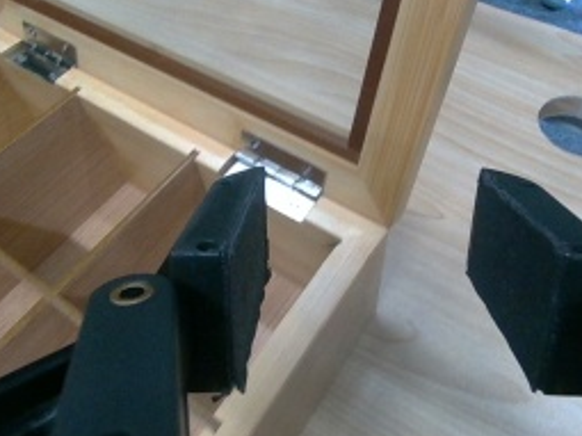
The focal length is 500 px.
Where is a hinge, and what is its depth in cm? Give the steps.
Position in the image: (44, 55)
Edges: (33, 72), (53, 36)
Apparent size = sqrt((53 - 33)^2 + (72 - 36)^2) = 41 px
Real size: about 1.9 cm
Depth = focal length * real size / apparent size = 500 * 1.9 / 41 = 23.2 cm
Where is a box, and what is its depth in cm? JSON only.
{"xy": [195, 49], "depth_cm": 20.0}
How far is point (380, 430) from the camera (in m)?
0.199
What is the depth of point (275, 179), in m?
0.185
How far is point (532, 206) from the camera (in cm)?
8.3
